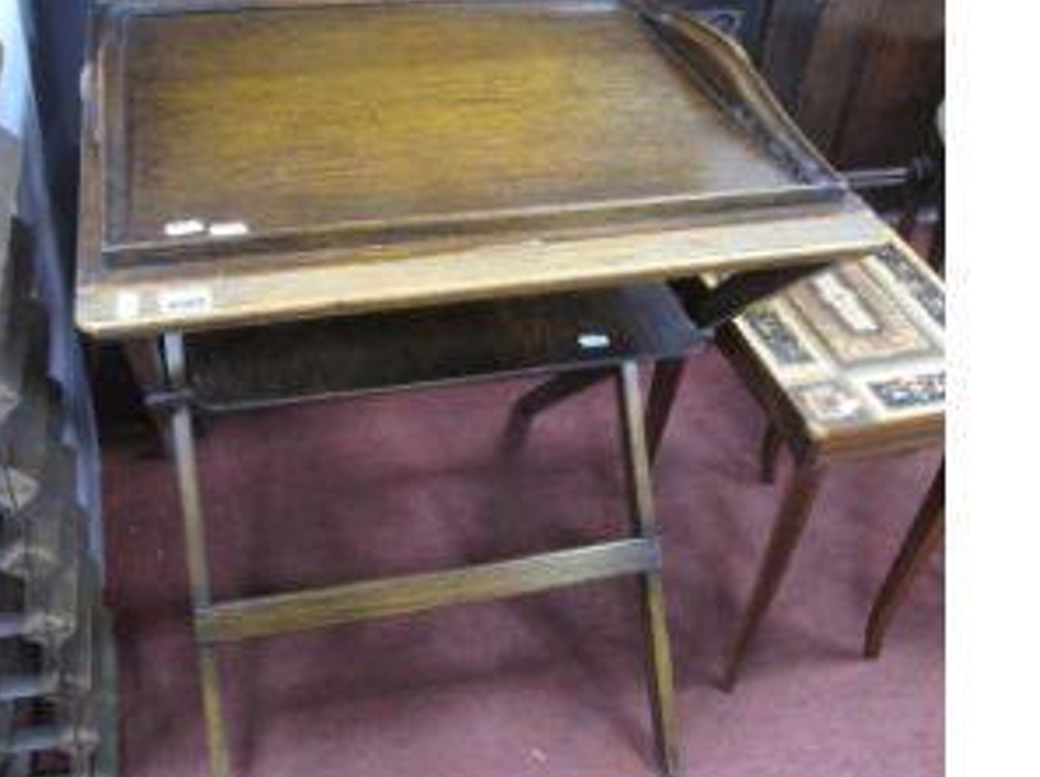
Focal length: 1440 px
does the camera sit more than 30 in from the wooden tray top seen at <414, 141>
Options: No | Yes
Yes
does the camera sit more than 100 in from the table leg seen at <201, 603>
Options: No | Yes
No
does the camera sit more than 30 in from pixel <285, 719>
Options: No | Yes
Yes
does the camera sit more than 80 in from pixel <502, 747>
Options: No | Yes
No
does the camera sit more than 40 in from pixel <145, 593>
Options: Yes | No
Yes
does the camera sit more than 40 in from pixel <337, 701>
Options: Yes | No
Yes
